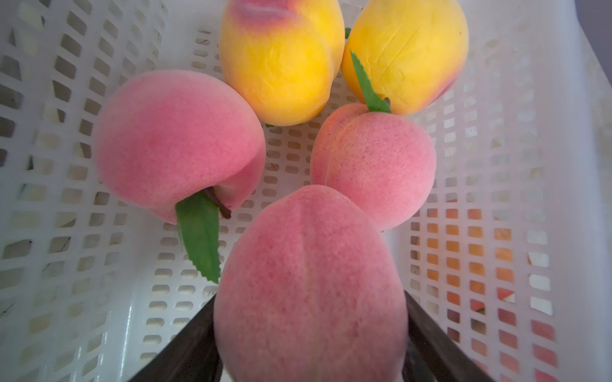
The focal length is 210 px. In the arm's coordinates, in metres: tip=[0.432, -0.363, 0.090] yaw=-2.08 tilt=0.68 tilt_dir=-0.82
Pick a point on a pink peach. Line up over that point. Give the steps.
Pink peach: pixel (309, 290)
Going straight down, the gripper lands at: (308, 304)
Gap right in the picture ~ -0.007 m
Gap up in the picture ~ 0.015 m
Picture right, in the arm's axes = (cos(yaw), sin(yaw)) = (cos(-2.08), sin(-2.08)) = (-0.487, -0.873)
Picture up, in the arm's axes = (-sin(yaw), cos(yaw)) = (0.873, -0.487)
Move = gap right * picture right + gap up * picture up = -0.007 * (-0.487, -0.873) + 0.015 * (0.873, -0.487) = (0.017, -0.001) m
Target = tip + move = (0.432, -0.363) + (0.017, -0.001) = (0.449, -0.364) m
Length of the move = sqrt(0.017**2 + (-0.001)**2) = 0.017 m
Lined up already (within 0.02 m)? 0.017 < 0.02, so yes
